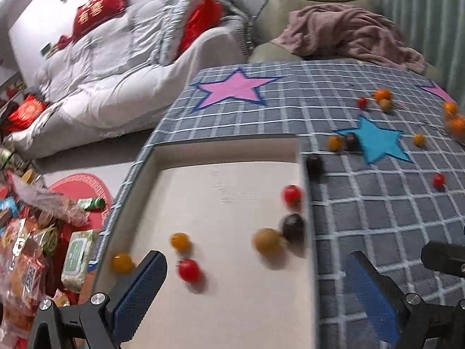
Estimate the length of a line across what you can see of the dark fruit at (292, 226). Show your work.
Real size ≈ 2.8 cm
Endpoints: (292, 213), (292, 243)
Size in pixels = 243 − 213 = 30 px
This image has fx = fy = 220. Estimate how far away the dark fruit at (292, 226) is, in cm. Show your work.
Distance = focal length × real size / size in pixels = 220 × 2.8 / 30 = 20.5 cm
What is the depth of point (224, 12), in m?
1.11
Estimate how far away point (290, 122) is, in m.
0.34
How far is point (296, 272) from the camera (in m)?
0.19
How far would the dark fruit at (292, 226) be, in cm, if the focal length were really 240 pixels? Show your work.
Distance = focal length × real size / size in pixels = 240 × 2.8 / 30 = 22.4 cm
